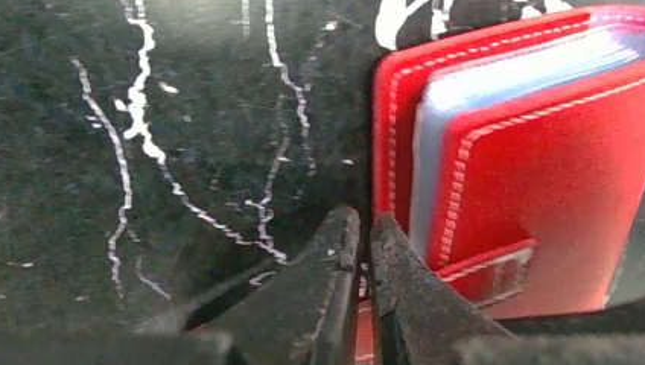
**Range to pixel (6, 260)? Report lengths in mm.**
120 millimetres from the camera.

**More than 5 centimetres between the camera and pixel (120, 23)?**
yes

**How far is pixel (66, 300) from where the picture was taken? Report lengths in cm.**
It's 13.0 centimetres away.

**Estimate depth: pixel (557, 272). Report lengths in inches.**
6.7 inches, roughly.

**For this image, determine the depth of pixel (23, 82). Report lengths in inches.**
Looks like 4.1 inches.

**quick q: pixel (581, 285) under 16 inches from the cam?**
yes

